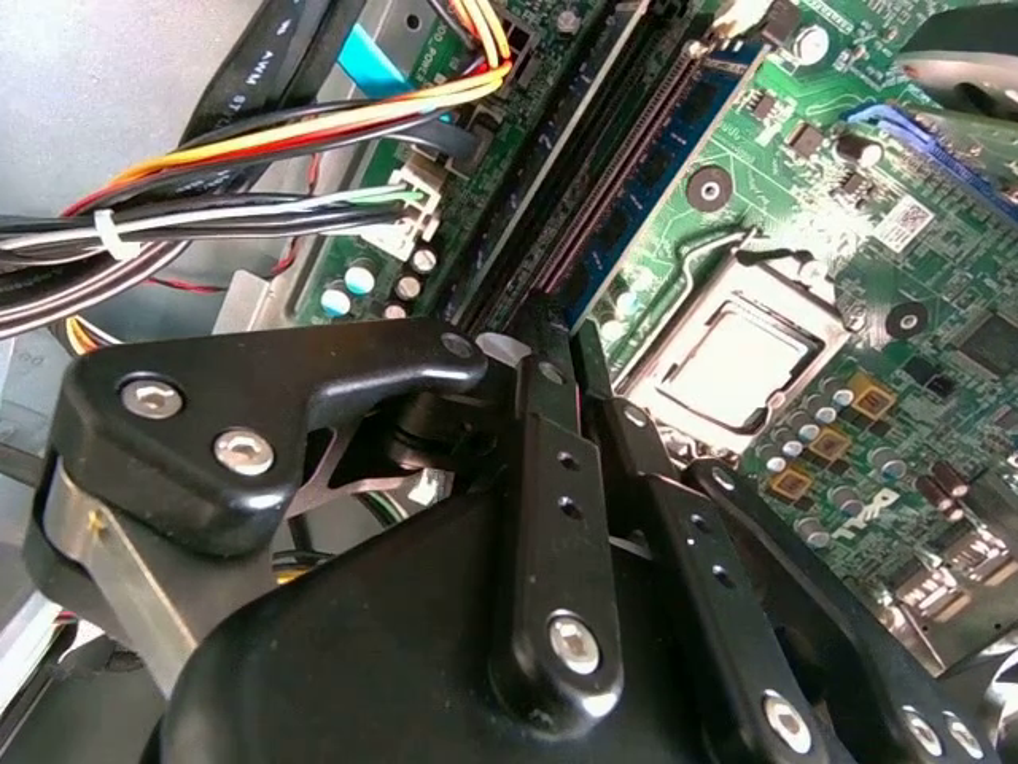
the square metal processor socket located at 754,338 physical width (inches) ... 2.2
